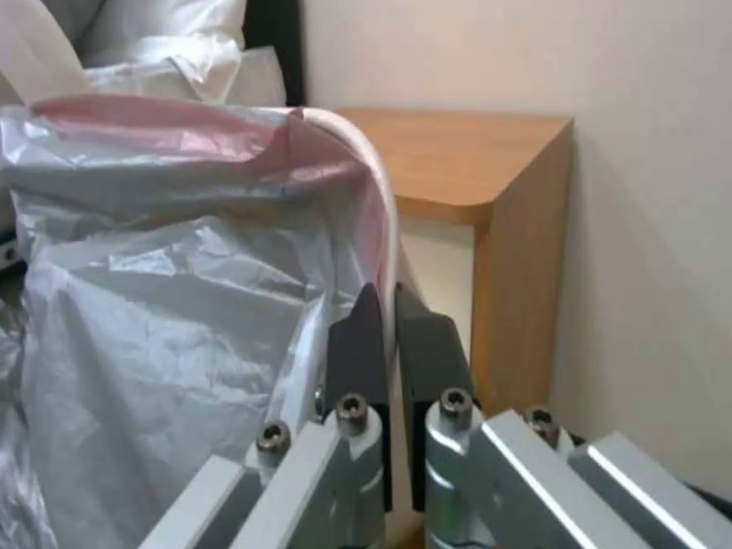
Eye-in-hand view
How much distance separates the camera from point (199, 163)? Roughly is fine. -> 16 cm
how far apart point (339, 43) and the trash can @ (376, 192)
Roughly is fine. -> 65 cm
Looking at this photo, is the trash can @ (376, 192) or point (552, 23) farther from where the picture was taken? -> Point (552, 23)
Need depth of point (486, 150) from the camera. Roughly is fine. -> 43 cm
